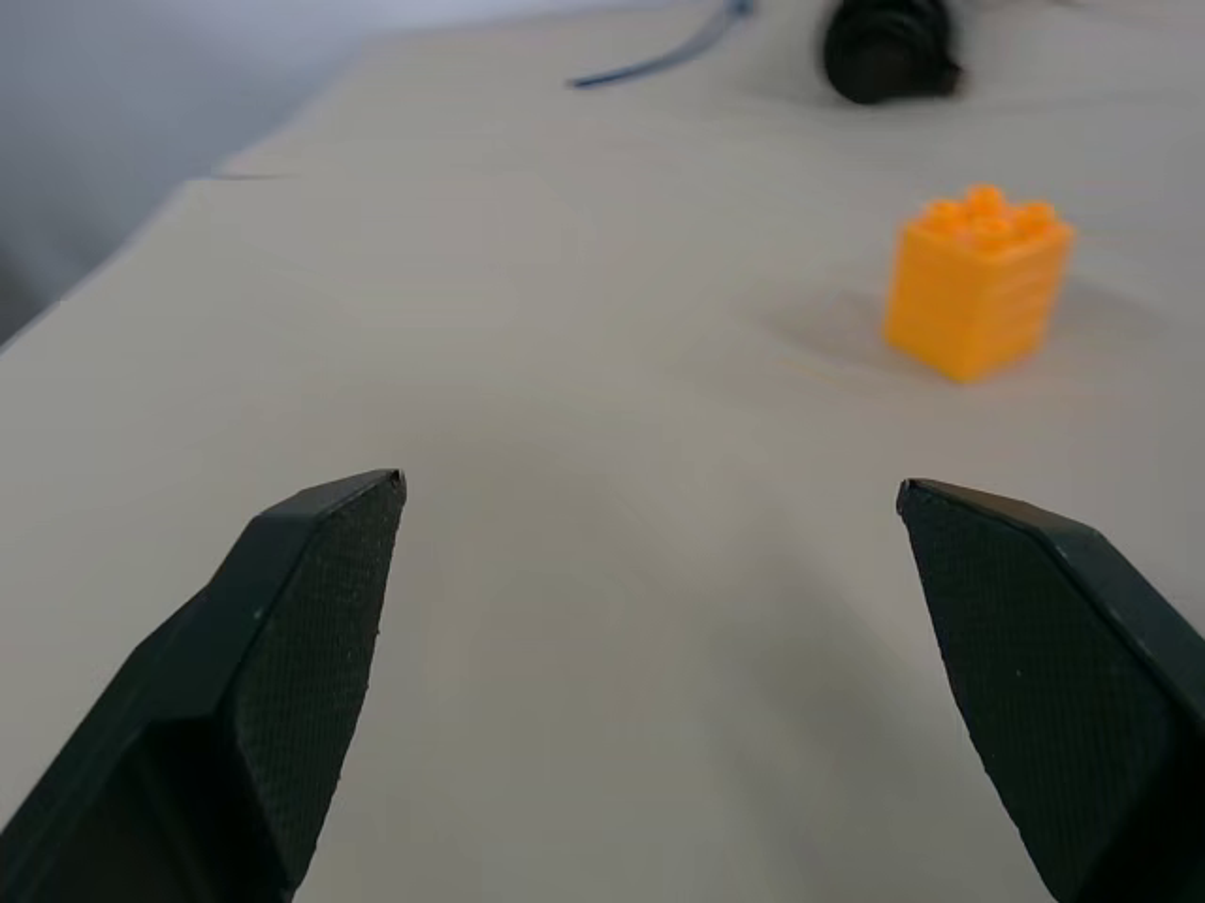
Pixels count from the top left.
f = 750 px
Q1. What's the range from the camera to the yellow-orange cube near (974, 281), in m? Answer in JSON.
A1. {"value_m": 0.188}

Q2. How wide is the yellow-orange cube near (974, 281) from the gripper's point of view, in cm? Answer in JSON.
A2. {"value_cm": 4.2}

